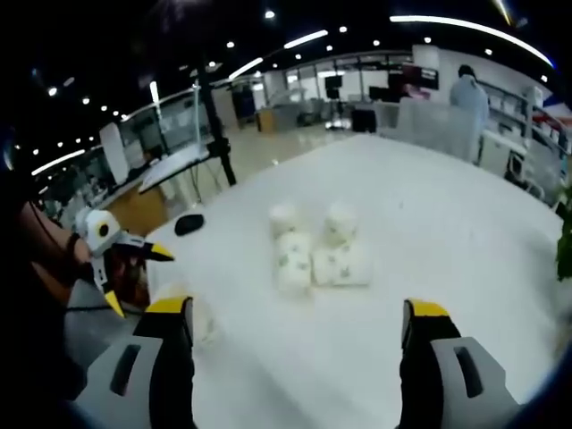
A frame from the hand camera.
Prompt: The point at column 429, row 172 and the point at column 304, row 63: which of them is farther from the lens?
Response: point at column 304, row 63

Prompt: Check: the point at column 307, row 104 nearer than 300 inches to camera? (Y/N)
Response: Y

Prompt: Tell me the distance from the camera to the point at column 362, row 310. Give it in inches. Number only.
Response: 9.4

